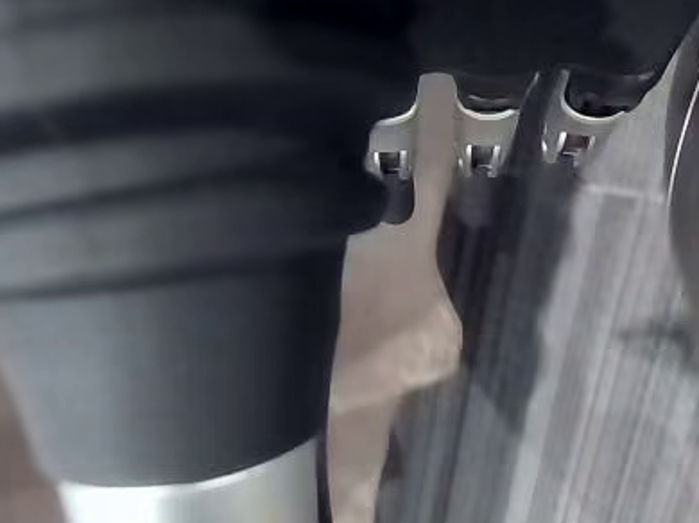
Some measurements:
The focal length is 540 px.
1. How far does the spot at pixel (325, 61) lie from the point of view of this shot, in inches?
About 2.2in from the camera.
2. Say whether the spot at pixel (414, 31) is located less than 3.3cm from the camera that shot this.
no
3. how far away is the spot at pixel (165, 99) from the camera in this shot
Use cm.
The depth is 5.1cm.
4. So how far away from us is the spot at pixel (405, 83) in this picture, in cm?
6.5cm from the camera.
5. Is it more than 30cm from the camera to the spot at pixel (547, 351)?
yes
